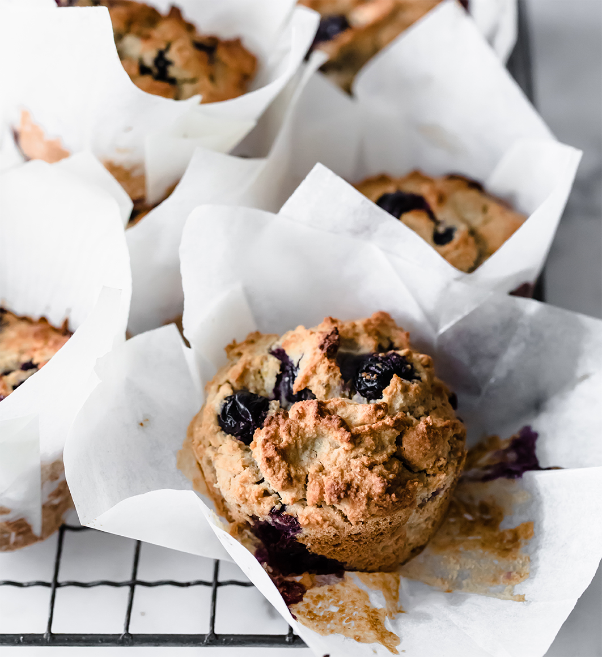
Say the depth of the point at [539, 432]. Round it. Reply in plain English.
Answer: Relative to the camera, the point at [539, 432] sits at a depth of 12 inches.
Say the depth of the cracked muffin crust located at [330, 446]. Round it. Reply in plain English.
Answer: Relative to the camera, the cracked muffin crust located at [330, 446] sits at a depth of 11 inches.
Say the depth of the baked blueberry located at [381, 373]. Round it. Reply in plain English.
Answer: Relative to the camera, the baked blueberry located at [381, 373] sits at a depth of 12 inches.
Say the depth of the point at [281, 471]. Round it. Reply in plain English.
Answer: Relative to the camera, the point at [281, 471] sits at a depth of 11 inches.
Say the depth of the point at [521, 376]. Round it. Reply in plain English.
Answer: Relative to the camera, the point at [521, 376] sits at a depth of 13 inches.
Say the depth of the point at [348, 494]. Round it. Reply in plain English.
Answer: Relative to the camera, the point at [348, 494] sits at a depth of 11 inches.
